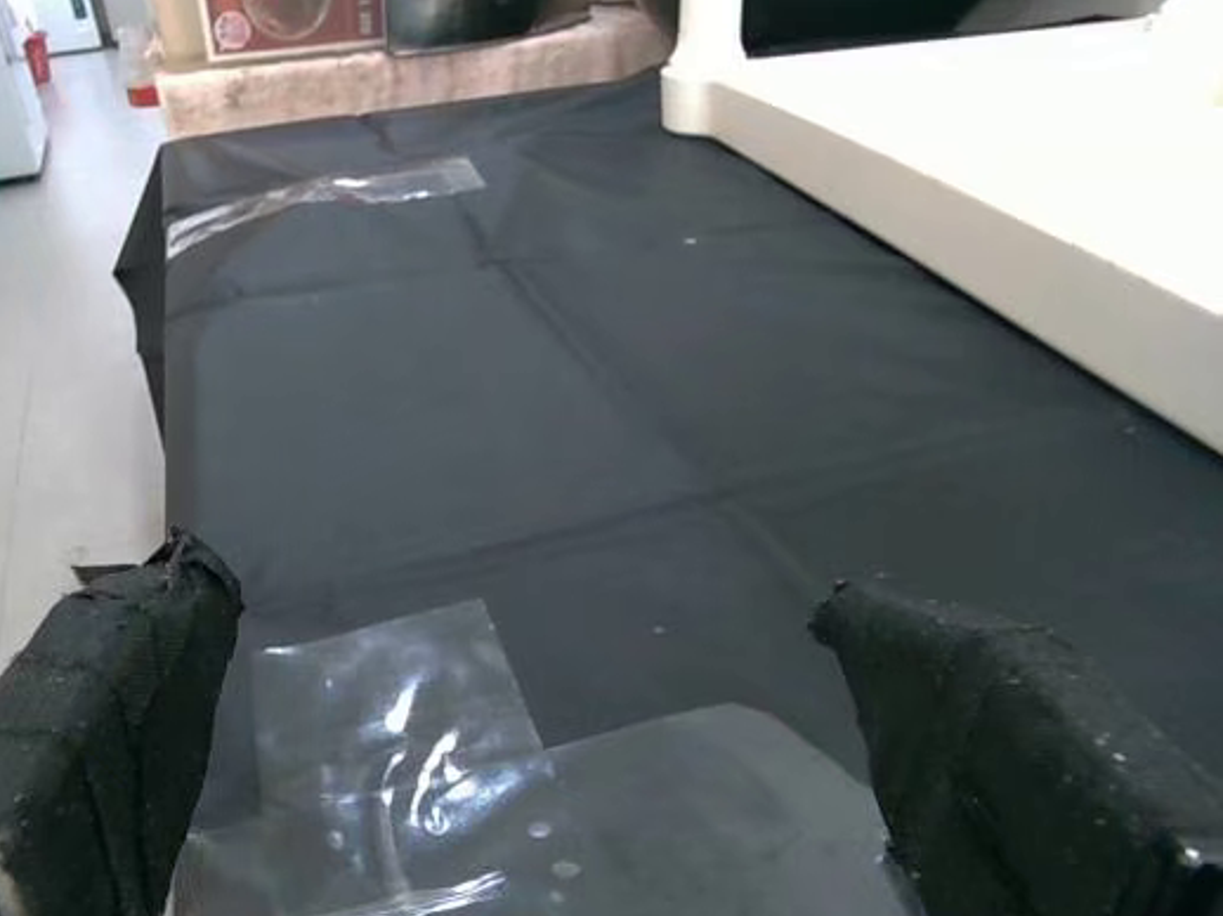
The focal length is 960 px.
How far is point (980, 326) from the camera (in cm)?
34.2
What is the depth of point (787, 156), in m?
0.48
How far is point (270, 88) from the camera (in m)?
0.92
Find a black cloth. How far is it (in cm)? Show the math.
Position in the image: (617, 393)
Edges: (168, 462), (1149, 414)
Apparent size = sqrt((1149 - 168)**2 + (462 - 414)**2) = 982 px
Real size ~ 29.7 cm
Depth = focal length * real size / apparent size = 960 * 29.7 / 982 = 29.0 cm
